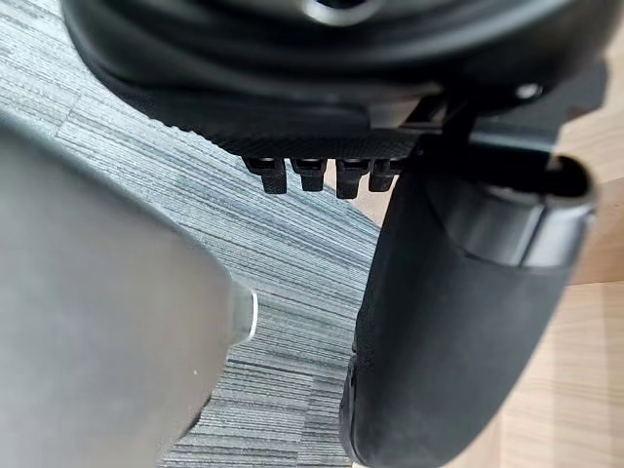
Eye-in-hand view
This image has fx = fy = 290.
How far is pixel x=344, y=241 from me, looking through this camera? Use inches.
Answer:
24.7 inches.
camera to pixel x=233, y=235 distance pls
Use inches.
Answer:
19.7 inches.
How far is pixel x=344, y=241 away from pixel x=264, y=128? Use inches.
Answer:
22.4 inches.
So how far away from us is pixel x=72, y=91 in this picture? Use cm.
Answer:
40.9 centimetres.
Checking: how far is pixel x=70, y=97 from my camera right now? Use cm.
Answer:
40.7 centimetres.
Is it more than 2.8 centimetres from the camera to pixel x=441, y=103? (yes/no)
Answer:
Yes.
